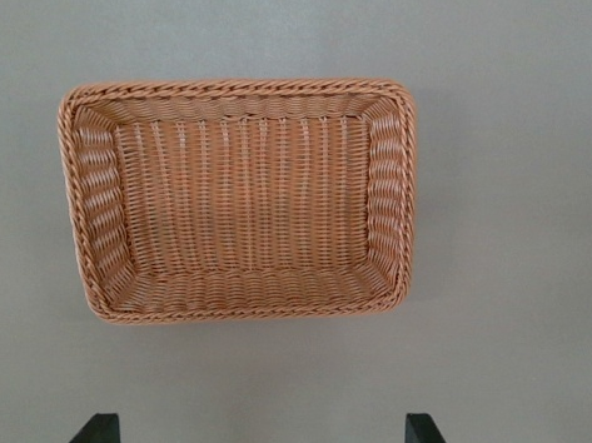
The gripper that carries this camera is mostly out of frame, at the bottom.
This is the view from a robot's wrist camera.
- Forward distance along the approach axis, fingertips to the brown wicker basket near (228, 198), in m?
- I'd say 0.383 m.
- Give me the in-plane correction for aiming the gripper at the brown wicker basket. I need it in m.
- Move 0.064 m left and 0.076 m up.
